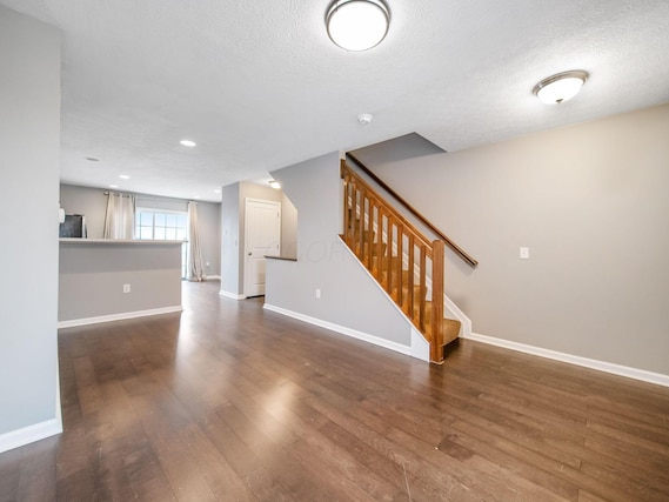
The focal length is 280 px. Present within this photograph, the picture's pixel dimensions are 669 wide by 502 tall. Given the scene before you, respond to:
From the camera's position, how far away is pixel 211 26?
154 centimetres

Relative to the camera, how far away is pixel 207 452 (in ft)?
4.89

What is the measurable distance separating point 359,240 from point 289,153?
4.83 feet

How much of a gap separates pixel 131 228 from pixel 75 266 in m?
3.85

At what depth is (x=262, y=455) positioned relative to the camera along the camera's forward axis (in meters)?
1.47

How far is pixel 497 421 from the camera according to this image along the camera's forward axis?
1.76m

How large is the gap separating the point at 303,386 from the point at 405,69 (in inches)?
94.7

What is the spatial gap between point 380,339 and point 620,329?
2144 mm

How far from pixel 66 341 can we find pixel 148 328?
29.7 inches

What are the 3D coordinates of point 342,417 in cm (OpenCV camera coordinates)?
(6, 107, 179)

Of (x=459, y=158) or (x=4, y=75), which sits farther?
(x=459, y=158)

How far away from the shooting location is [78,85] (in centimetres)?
217

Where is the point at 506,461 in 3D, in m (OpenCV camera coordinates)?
(0.89, 1.09, 1.42)

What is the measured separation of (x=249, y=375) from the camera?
2.35 m

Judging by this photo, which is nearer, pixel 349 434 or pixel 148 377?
pixel 349 434

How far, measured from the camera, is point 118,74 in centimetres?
203

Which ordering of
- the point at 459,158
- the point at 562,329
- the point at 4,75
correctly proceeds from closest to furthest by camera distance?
the point at 4,75, the point at 562,329, the point at 459,158

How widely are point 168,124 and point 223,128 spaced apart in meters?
0.52

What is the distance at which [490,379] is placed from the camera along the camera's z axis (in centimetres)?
232

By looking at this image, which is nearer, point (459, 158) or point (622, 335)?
point (622, 335)

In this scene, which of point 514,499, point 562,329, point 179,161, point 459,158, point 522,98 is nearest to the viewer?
point 514,499

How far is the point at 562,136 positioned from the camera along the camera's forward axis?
105 inches

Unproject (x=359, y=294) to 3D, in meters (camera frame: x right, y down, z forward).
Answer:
(0.30, 0.52, 3.34)
